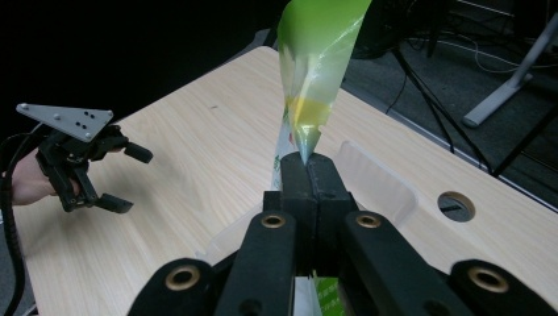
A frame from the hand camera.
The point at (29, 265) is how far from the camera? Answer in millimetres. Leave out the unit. 407
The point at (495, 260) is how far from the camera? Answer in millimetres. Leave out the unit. 359
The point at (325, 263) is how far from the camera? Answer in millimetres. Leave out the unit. 82
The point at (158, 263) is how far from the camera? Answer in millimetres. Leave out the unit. 393
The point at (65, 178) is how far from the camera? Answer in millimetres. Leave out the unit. 337
